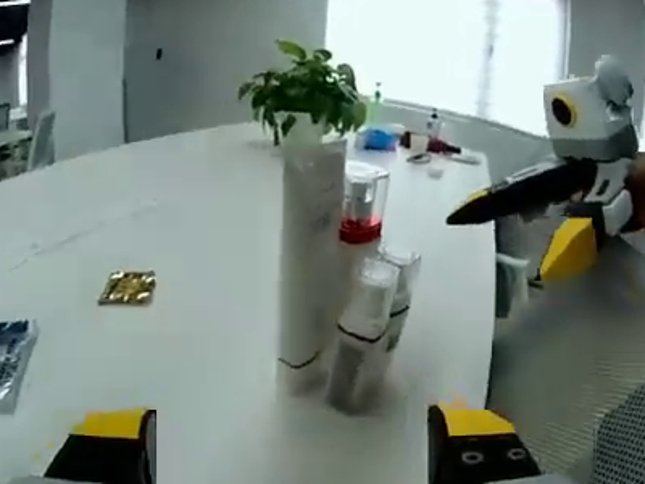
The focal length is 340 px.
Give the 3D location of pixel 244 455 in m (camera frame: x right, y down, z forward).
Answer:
(-0.051, 0.146, 0.197)

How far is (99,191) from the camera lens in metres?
0.61

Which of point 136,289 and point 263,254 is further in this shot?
point 263,254

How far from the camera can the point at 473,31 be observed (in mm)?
1872

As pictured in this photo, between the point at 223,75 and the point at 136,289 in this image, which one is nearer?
the point at 136,289

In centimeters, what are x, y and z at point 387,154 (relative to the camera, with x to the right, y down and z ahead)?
(24.4, -32.4, 122.4)

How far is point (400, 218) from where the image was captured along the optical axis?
2.057 ft

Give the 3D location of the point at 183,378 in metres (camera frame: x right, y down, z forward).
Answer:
(-0.114, 0.112, 0.249)

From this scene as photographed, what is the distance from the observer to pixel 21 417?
16.5 cm

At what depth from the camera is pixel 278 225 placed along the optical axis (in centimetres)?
54.0

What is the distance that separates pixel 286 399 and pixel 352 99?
3.002ft

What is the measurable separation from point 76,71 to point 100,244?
105.49 inches

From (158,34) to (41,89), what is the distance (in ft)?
4.60

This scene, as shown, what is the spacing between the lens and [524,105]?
192.3 centimetres

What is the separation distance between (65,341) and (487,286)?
517mm

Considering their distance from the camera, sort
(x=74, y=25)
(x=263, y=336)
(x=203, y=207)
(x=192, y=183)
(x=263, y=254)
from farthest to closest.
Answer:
(x=74, y=25)
(x=192, y=183)
(x=203, y=207)
(x=263, y=254)
(x=263, y=336)

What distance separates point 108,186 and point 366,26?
227.2cm

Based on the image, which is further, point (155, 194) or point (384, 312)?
point (155, 194)

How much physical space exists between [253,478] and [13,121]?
195.10 inches

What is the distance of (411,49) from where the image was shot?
6.924ft

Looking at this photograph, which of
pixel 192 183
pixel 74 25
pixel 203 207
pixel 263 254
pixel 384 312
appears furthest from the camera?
pixel 74 25

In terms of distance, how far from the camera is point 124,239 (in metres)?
0.44

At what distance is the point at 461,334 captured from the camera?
34.2 cm
